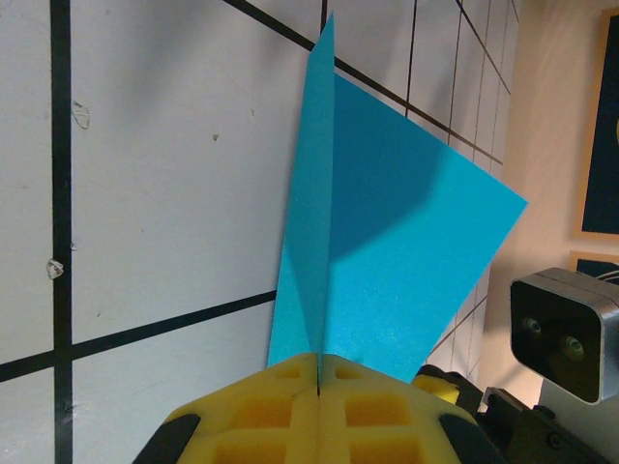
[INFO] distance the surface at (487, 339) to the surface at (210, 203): 65.1 cm
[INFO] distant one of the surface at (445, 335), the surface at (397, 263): The surface at (445, 335)
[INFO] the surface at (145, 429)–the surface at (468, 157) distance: 37.6 cm
